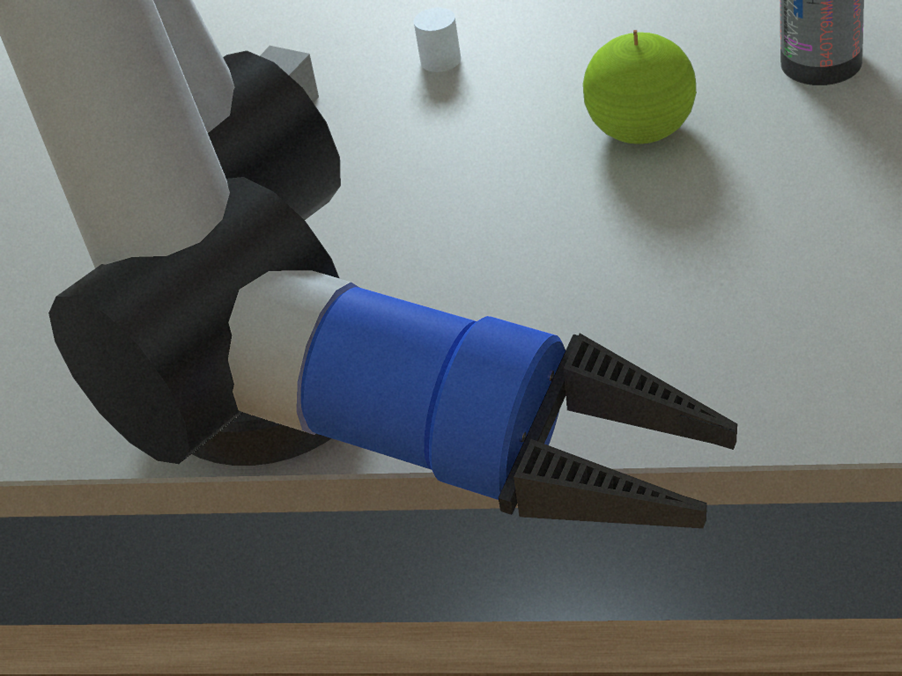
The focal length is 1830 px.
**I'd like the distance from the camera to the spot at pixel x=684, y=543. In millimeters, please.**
1842

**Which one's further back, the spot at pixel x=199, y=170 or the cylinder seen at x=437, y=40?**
cylinder seen at x=437, y=40

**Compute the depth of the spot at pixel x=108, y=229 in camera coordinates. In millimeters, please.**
840

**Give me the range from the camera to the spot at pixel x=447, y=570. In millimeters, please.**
1856

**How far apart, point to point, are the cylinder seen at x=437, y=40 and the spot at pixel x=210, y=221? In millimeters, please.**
467

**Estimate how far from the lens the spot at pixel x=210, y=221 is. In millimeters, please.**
845

